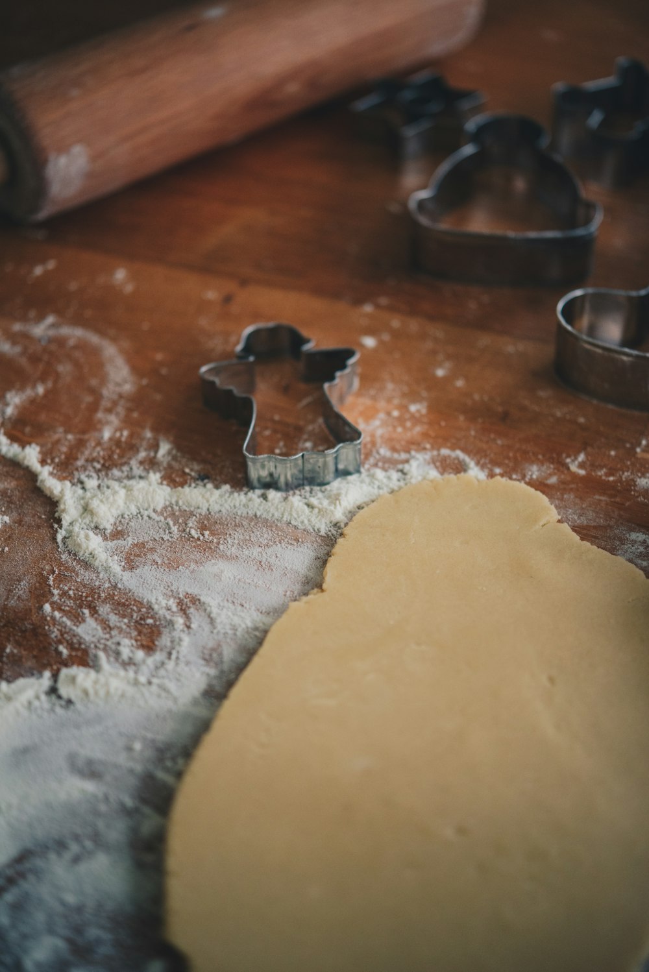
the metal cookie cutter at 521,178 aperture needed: 65 mm.
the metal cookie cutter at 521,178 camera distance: 495 mm.
